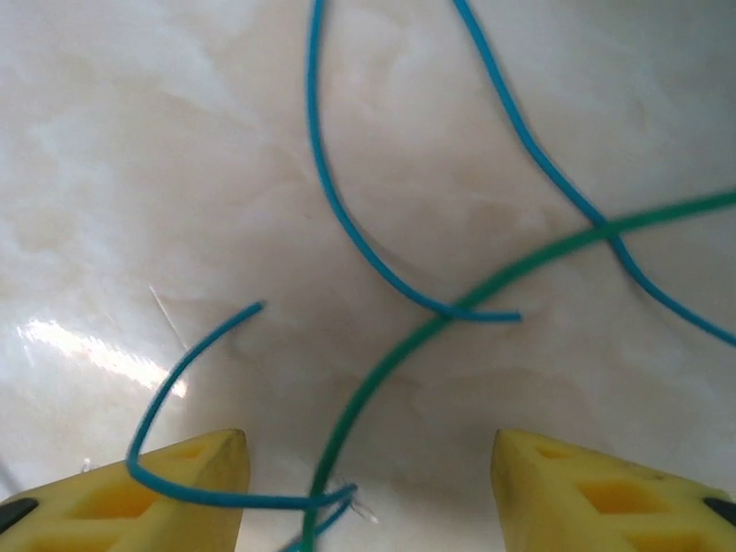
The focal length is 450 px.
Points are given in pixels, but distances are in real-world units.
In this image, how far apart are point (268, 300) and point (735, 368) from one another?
0.099 meters

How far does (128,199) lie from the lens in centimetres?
8.8

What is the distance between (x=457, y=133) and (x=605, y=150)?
0.029 meters

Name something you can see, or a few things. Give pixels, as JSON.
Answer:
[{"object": "green cable", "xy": [391, 358]}, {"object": "blue cable", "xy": [346, 220]}]

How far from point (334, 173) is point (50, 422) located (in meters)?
0.081

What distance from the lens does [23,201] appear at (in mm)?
88

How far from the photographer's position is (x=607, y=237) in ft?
0.293

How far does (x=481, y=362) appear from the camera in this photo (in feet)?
0.309

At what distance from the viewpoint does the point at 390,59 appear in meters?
0.084

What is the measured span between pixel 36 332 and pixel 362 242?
0.230 feet

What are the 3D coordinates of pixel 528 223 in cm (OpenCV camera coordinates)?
(3.2, -1.1, 8.9)

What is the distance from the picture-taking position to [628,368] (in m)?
0.095

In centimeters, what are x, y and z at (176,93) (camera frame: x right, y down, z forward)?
(-3.6, -3.5, 8.5)

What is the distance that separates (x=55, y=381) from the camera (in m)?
0.095

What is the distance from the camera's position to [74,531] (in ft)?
0.192
